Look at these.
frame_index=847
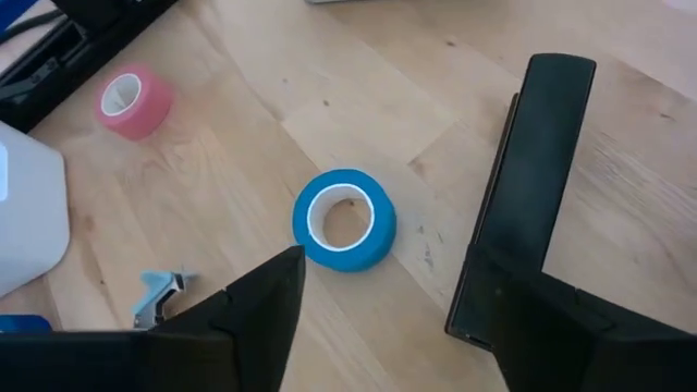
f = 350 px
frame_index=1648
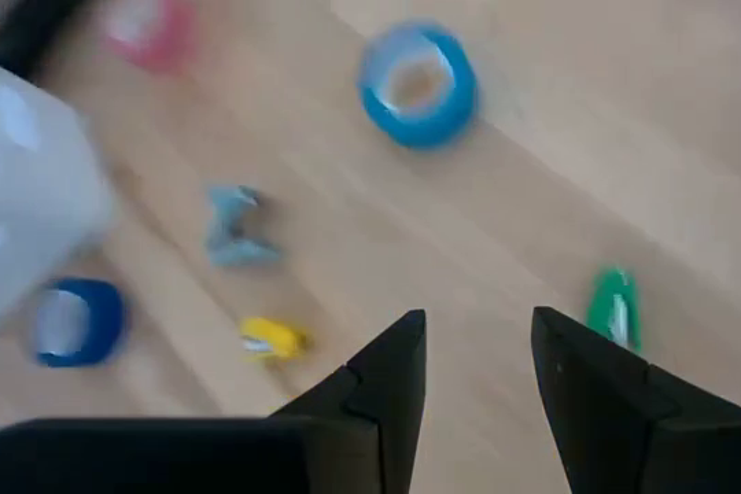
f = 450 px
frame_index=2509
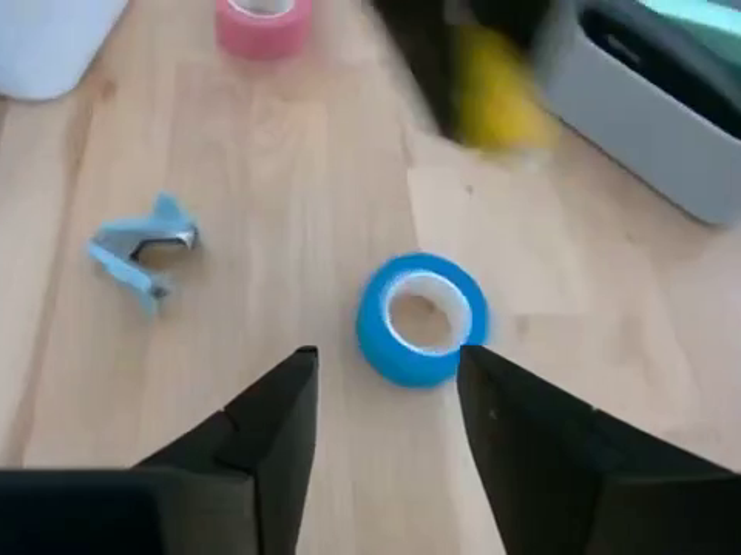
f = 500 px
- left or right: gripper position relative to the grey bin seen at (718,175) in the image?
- left
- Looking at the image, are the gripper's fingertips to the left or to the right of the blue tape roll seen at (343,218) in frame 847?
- right
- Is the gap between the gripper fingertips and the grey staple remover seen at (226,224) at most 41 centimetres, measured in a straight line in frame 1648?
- yes
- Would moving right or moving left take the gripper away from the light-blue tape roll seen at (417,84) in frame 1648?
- right
